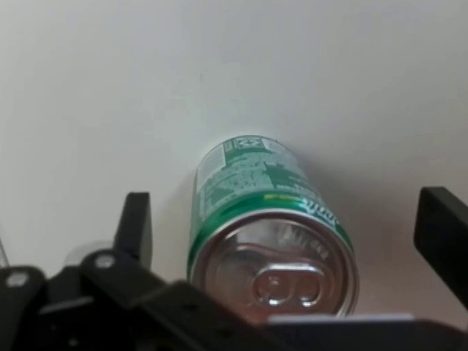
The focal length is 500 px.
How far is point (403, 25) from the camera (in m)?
0.233
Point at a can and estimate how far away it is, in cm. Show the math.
Position in the image: (271, 252)
Edge pixels: (190, 235), (337, 220)
Apparent size = sqrt((337 - 190)^2 + (235 - 220)^2) = 148 px
Real size ≈ 4.7 cm
Distance = focal length * real size / apparent size = 500 * 4.7 / 148 = 15.9 cm
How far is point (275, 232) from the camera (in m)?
0.155
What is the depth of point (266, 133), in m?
0.248
